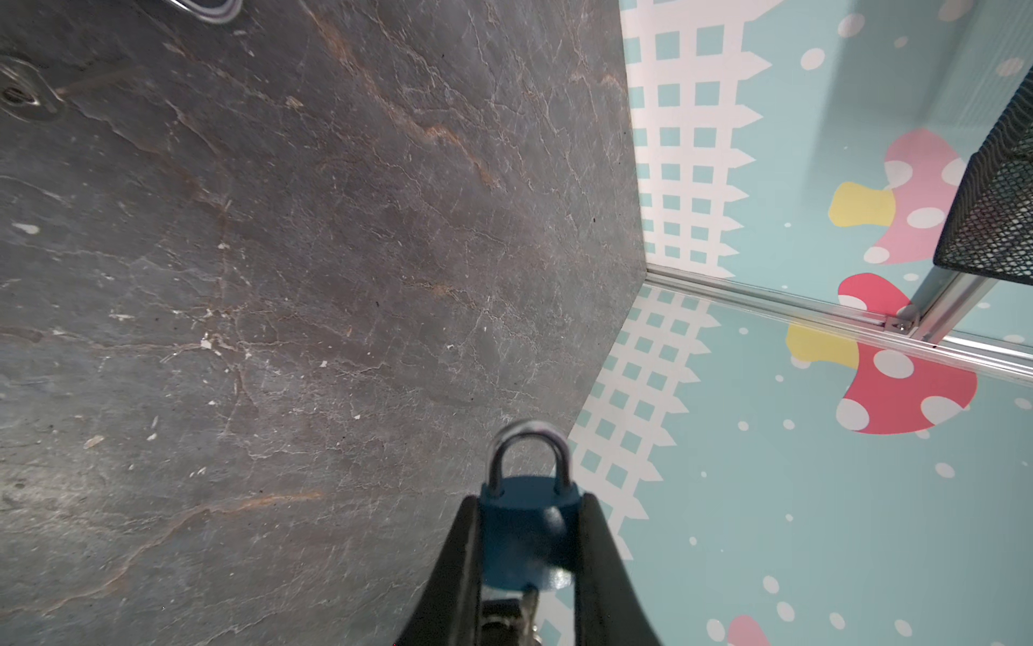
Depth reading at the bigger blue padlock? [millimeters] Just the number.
85
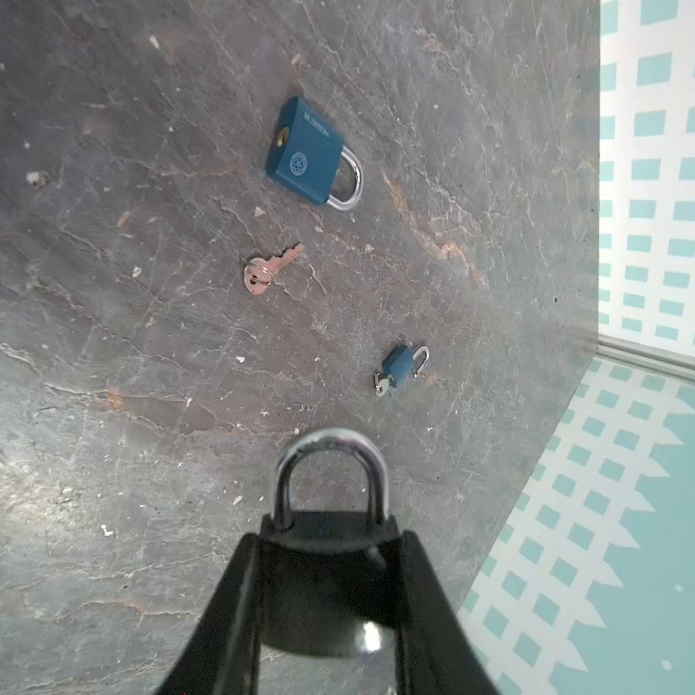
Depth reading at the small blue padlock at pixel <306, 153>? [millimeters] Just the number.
197
